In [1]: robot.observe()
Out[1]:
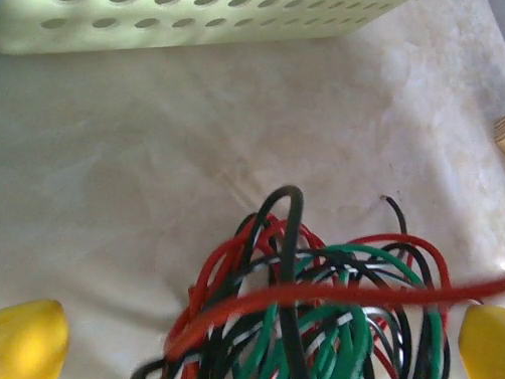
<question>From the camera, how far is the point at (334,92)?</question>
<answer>8.8 in.</answer>
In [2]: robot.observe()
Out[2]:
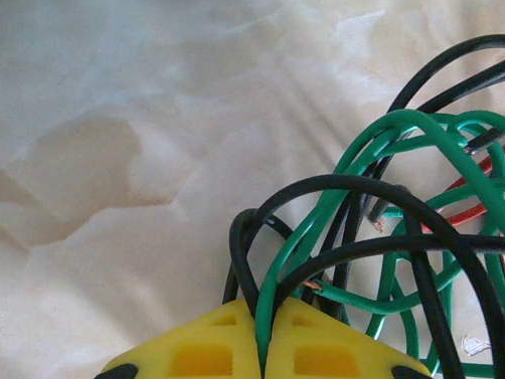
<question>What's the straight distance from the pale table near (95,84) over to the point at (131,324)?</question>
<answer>2.4 in.</answer>
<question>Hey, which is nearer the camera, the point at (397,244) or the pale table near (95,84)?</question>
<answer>The point at (397,244).</answer>
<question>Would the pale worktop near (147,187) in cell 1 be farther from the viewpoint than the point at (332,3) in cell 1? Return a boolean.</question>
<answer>False</answer>
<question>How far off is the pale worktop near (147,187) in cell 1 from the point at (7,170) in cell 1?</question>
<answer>1.7 in.</answer>
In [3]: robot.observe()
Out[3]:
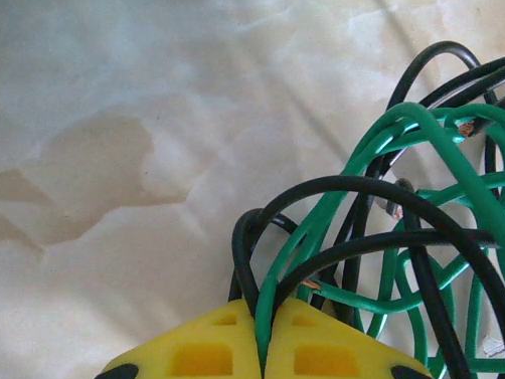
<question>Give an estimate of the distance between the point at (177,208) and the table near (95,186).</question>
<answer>0.8 in.</answer>
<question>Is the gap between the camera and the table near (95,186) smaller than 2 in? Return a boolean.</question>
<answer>False</answer>
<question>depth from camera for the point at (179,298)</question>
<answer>3.9 in.</answer>
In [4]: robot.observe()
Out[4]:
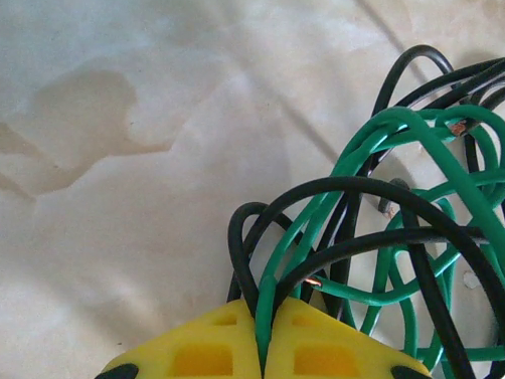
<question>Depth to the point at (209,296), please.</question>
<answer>4.1 in.</answer>
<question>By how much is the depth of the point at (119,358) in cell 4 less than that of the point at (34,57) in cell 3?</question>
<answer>1.1 in.</answer>
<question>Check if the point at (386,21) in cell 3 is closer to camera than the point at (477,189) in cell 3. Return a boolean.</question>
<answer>False</answer>
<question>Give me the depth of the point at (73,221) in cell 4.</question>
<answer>3.8 in.</answer>
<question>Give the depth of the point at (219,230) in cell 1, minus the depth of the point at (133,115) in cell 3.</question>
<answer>2.3 in.</answer>
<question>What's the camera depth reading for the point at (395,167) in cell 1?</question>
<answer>9.7 in.</answer>
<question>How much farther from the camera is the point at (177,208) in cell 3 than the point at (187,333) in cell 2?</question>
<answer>1.0 in.</answer>
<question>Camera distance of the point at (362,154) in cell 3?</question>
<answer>3.7 in.</answer>
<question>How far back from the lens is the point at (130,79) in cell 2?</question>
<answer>4.1 in.</answer>
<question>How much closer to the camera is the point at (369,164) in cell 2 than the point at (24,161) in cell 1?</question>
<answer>0.9 in.</answer>
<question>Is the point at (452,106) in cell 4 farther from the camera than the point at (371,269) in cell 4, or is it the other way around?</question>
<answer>The point at (371,269) in cell 4.</answer>
